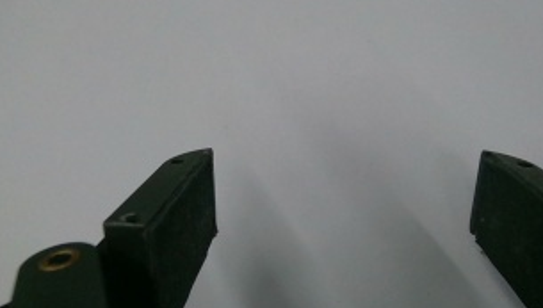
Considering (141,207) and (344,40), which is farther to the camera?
(344,40)

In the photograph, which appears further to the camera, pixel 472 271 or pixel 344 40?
pixel 344 40

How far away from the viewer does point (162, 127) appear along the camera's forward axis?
15.3cm

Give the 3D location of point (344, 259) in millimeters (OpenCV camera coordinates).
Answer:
(22, 31, 115)

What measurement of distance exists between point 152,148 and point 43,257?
0.086m

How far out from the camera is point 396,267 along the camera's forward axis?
11.1 centimetres

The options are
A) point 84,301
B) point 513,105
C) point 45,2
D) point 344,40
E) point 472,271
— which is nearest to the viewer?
point 84,301

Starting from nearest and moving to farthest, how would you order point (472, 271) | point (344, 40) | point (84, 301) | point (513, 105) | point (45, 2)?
point (84, 301)
point (472, 271)
point (513, 105)
point (344, 40)
point (45, 2)

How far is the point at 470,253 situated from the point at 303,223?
0.166ft

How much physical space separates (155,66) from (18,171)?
0.066m

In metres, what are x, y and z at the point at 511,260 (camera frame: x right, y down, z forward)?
(0.051, 0.023, 0.077)

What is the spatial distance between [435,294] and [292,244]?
0.043 m

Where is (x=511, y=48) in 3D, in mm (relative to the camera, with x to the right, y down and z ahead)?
(95, -41, 143)

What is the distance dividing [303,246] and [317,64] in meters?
0.075

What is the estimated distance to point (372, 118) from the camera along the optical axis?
0.138 metres

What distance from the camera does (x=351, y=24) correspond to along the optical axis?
0.164m

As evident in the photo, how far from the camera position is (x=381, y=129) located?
13.5 cm

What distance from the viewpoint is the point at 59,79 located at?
0.177 m

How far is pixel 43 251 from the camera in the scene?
67mm

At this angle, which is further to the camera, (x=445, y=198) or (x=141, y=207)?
(x=445, y=198)

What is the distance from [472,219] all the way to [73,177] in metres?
0.138

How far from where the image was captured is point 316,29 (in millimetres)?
166

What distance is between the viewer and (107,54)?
0.180 metres
